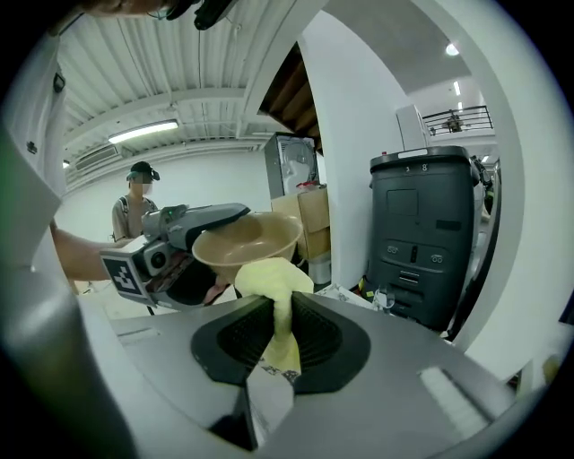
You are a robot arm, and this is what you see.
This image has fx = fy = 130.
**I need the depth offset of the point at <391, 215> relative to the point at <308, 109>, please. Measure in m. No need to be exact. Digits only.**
-1.1

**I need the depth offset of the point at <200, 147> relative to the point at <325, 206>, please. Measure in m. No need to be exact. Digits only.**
1.6

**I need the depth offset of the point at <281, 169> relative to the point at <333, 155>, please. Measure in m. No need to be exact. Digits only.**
0.8

